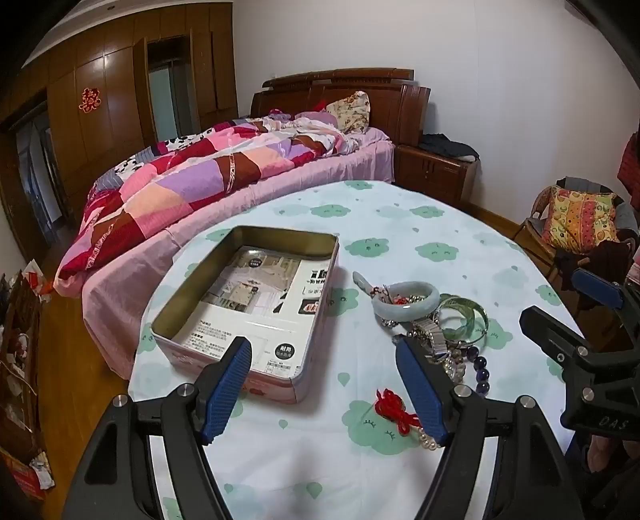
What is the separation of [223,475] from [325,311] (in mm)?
187

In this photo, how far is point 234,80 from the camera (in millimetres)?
2546

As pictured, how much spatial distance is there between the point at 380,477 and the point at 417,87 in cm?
199.8

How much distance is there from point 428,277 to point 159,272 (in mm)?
807

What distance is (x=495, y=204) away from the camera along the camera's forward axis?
4.996 ft

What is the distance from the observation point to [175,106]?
2.583 m

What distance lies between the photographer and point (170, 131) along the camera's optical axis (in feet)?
9.267

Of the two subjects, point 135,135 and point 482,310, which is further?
point 135,135

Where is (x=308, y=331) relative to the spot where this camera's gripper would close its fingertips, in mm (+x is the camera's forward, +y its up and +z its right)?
(118, -22, -15)

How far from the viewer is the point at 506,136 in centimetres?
116.9

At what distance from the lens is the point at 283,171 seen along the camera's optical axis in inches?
42.12

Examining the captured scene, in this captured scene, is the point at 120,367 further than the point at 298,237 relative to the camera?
Yes

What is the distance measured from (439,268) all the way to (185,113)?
3.779 metres

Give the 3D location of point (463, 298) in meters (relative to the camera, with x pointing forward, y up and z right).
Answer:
(0.253, -0.027, 0.163)

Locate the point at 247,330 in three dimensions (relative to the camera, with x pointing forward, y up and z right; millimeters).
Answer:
(248, -58, -80)

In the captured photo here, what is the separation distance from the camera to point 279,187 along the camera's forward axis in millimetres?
1005

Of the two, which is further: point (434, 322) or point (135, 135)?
point (135, 135)

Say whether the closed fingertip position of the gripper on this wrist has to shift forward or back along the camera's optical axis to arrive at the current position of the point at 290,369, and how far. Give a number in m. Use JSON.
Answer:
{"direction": "forward", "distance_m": 0.085}

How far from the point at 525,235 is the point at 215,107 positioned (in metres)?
3.657

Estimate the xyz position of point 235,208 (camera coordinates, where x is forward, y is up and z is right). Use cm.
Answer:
(88.1, 25.8, -33.5)

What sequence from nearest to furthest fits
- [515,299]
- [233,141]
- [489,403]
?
[489,403]
[515,299]
[233,141]

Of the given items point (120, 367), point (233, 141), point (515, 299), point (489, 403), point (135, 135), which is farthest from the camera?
point (135, 135)

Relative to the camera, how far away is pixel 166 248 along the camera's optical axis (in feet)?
2.332

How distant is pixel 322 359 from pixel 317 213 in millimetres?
283

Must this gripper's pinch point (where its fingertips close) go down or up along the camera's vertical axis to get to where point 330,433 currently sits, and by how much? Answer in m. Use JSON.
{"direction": "down", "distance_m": 0.093}

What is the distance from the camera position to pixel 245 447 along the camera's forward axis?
0.156 metres

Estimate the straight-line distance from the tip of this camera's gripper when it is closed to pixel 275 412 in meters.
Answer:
0.104
